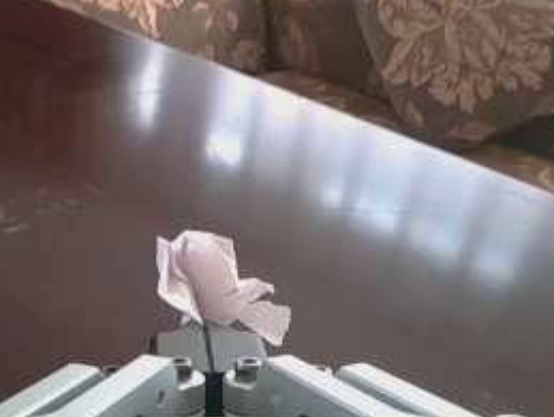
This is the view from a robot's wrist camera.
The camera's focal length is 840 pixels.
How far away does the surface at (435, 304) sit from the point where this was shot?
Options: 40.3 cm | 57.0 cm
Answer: 40.3 cm
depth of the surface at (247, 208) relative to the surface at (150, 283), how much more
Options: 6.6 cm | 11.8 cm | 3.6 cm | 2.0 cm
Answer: 6.6 cm
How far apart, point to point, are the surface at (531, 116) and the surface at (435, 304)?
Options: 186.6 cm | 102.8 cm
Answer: 102.8 cm
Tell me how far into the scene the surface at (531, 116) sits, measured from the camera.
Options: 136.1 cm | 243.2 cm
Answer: 136.1 cm
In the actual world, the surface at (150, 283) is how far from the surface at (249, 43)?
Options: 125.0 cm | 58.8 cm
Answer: 125.0 cm
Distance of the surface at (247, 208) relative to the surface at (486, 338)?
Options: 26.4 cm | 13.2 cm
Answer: 13.2 cm
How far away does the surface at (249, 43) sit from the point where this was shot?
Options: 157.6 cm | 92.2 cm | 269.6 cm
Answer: 157.6 cm
